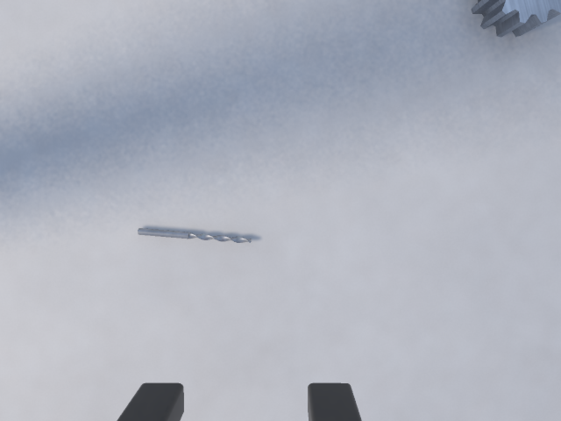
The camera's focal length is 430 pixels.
The sideways and vertical offset from the gripper's axis to point 393,94 is 0.06 meters to the right and 0.10 meters up.
The horizontal and vertical correction to target the drill bit near 189,235 is 0.04 meters to the left and 0.03 meters up.
The axial distance from the jaws to the drill bit near 189,235 is 0.11 meters.
The vertical component of point 101,53's offset from the gripper axis, in the wrist image, is 0.12 meters up.
Looking through the camera, point 101,53 is about 0.21 meters away.
The separation between the fingertips and point 45,396 measures 0.18 meters.
For alignment with point 101,53, the direction of travel is left.
In camera coordinates, point 393,94 has a depth of 0.22 meters.
